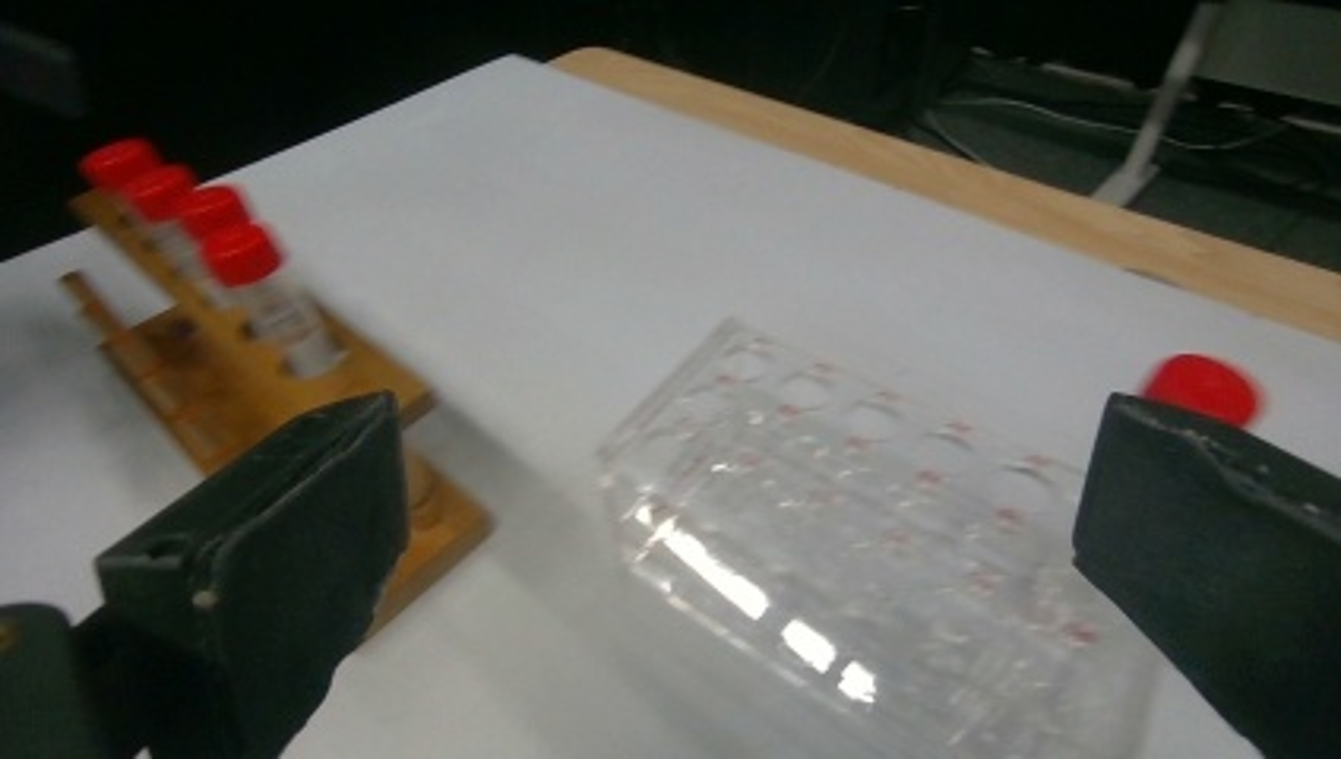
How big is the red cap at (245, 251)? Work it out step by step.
Real span ≈ 1.7 cm
Edge pixels: (213, 268), (269, 240)
Span in pixels = √((269 − 213)² + (268 − 240)²) = 63 px
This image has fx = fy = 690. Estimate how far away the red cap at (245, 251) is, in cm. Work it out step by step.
Distance from the camera = focal length × real span ÷ span in pixels = 690 × 1.7 ÷ 63 = 18.6 cm
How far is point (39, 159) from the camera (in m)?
0.71
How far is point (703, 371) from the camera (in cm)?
24.0
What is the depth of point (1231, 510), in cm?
6.6
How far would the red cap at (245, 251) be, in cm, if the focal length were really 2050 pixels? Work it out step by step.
Distance from the camera = focal length × real span ÷ span in pixels = 2050 × 1.7 ÷ 63 = 55.3 cm
